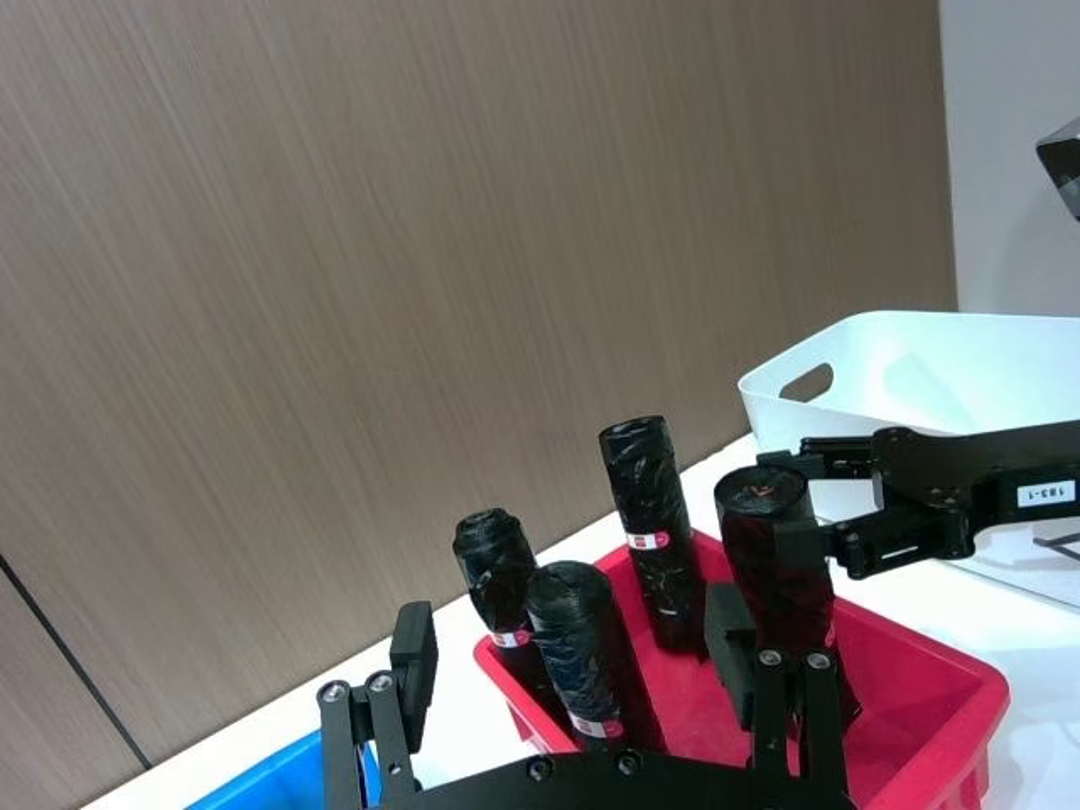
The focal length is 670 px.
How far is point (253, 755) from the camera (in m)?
0.503
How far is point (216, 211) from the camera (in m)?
0.471
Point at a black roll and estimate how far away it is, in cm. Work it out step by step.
Location: (583, 640)
Edges: (551, 677), (632, 648)
Apparent size = sqrt((632 - 551)**2 + (677 - 648)**2) = 86 px
Physical size ~ 4.0 cm
Distance from the camera = focal length * physical size / apparent size = 670 * 4.0 / 86 = 31.2 cm
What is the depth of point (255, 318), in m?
0.495
